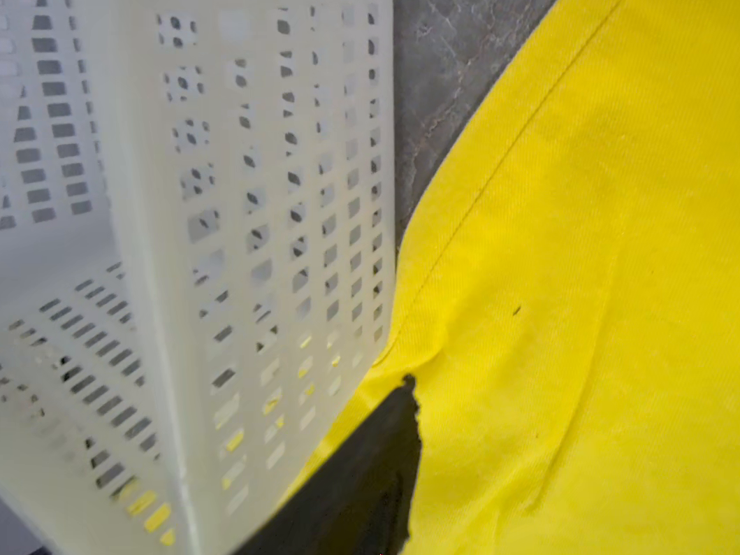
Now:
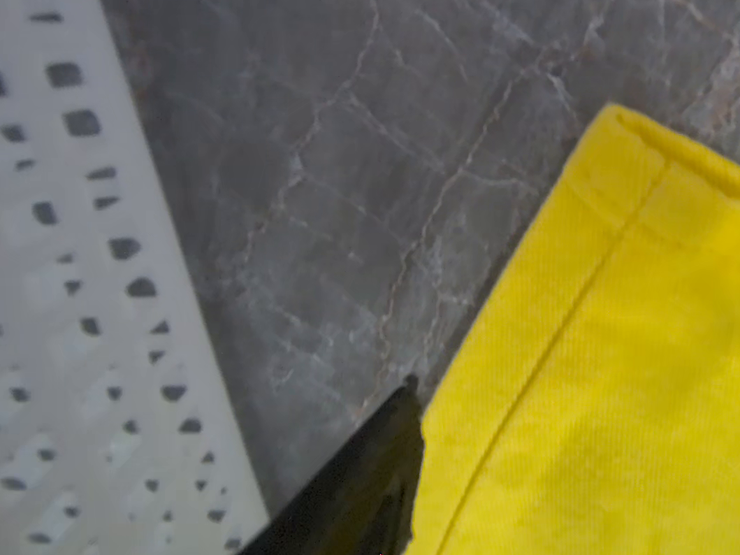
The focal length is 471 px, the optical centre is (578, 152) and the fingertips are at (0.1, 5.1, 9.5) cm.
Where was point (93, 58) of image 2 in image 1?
out of view
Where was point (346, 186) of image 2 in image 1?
out of view
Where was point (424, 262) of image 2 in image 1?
out of view
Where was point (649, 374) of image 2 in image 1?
[659, 70]
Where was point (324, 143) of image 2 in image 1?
out of view
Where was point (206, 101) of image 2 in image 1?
out of view
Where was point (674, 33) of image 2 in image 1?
out of view
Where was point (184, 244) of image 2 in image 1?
out of view
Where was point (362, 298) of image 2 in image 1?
out of view
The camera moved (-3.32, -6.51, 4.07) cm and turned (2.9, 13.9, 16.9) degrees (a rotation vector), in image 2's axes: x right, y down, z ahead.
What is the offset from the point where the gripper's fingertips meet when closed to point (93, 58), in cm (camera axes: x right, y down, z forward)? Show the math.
Match in image 1: out of view, so can't triangulate
Depth ≈ 9.8 cm
Right of the camera ≈ -10.1 cm
Down from the camera ≈ -1.8 cm
From the fingertips = (right, down, depth) - fingertips = (-10.1, -1.8, 9.8) - (0.1, 5.1, 9.5) = (-10.2, -6.9, 0.3) cm
Would the fingertips close on that exact spot? no
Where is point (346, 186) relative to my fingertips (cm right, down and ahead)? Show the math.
Match in image 1: out of view, so can't triangulate
Depth ≈ 10.8 cm
Right of the camera = (x - centre x) · depth / focal length = (346 - 578) · 10.8 / 471 = -5.3 cm
Down from the camera = (y - centre y) · depth / focal length = (186 - 152) · 10.8 / 471 = 0.8 cm
From the fingertips = (right, down, depth) - fingertips = (-5.3, 0.8, 10.8) - (0.1, 5.1, 9.5) = (-5.4, -4.3, 1.3) cm
Would the fingertips close on that exact spot? no
